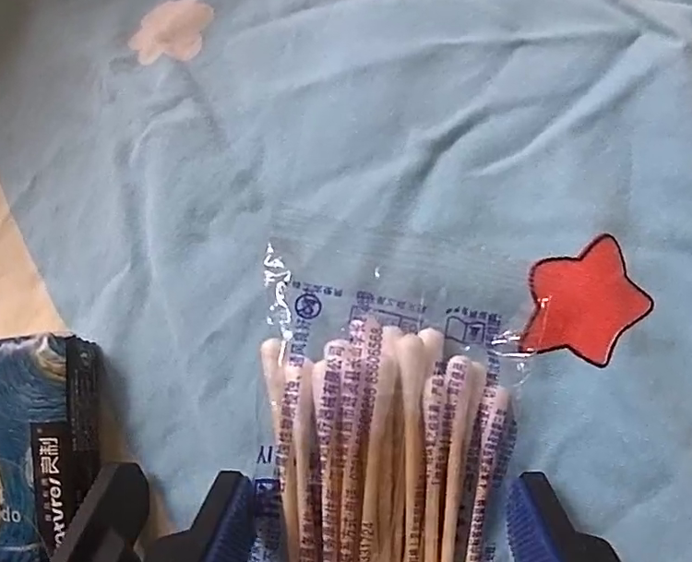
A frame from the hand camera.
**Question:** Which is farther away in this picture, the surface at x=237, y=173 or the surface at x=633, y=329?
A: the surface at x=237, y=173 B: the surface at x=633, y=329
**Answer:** A

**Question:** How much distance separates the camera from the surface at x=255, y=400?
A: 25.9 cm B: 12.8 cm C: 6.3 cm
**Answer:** B

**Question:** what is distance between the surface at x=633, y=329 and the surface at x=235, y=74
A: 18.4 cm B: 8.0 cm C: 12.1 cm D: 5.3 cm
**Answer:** C

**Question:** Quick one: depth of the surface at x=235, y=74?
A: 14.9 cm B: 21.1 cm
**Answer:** A

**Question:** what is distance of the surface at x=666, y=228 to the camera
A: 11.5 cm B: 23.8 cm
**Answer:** A

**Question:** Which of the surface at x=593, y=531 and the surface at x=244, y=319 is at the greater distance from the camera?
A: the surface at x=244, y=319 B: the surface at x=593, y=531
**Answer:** A

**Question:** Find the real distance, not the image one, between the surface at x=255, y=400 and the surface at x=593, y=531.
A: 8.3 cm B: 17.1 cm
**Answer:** A

